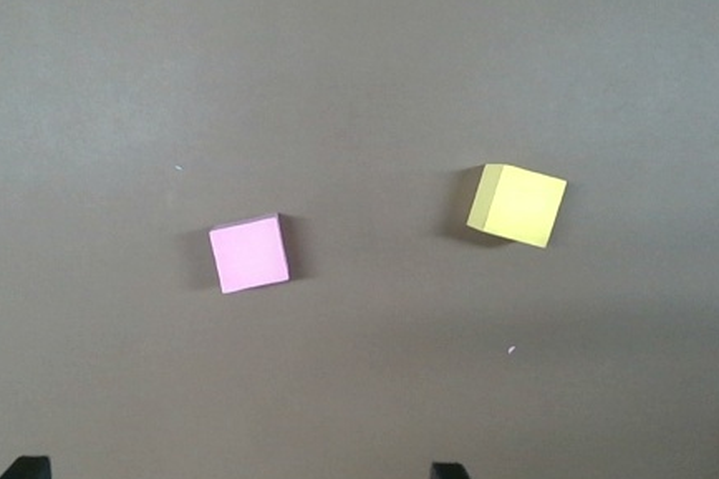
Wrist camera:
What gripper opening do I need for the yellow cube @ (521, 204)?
approximately 0.074 m

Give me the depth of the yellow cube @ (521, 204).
approximately 0.577 m

